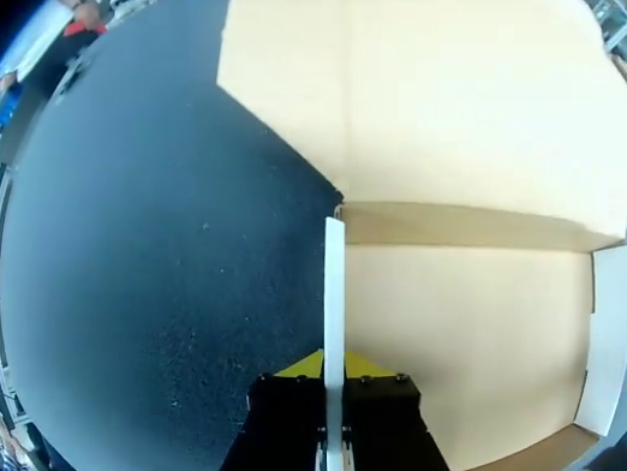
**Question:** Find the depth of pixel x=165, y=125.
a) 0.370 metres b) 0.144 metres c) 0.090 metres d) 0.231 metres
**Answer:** b

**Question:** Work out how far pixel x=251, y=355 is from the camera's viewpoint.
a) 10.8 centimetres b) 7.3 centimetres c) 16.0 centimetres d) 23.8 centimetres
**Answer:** a

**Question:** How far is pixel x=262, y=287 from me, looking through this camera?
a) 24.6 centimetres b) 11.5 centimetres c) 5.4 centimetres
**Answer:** b

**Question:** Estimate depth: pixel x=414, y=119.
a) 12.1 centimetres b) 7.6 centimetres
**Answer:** a

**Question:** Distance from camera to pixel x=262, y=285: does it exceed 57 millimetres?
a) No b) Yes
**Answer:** b

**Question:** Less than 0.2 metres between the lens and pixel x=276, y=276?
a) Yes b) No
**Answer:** a

